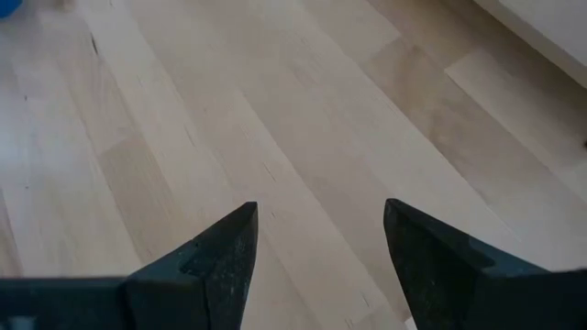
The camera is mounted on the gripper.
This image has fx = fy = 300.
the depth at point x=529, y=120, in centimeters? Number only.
21.3
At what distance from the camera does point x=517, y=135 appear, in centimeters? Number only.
21.1
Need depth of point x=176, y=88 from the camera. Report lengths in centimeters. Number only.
27.7
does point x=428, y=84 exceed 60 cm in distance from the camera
no
